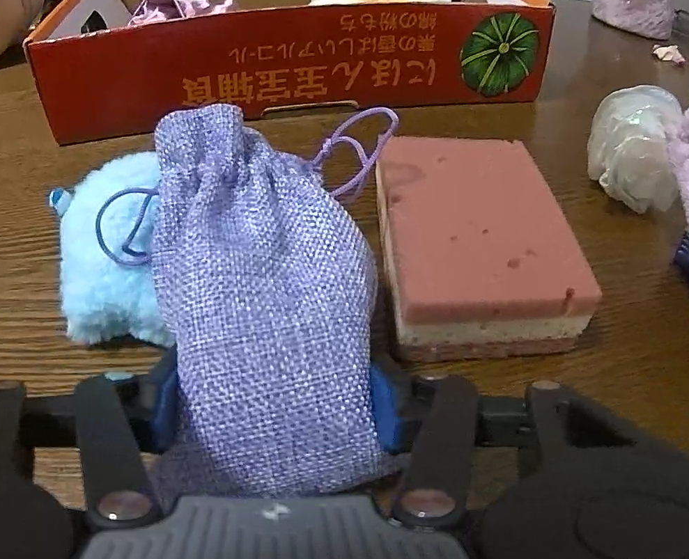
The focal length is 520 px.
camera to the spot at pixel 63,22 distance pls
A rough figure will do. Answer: That's 273 mm.
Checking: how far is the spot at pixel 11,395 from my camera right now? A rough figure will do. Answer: 82 mm or so.
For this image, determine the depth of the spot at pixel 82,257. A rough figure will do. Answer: Somewhere near 166 mm.
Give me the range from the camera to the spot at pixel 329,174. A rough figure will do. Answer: It's about 259 mm away.
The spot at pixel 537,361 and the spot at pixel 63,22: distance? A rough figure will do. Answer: It's about 332 mm.
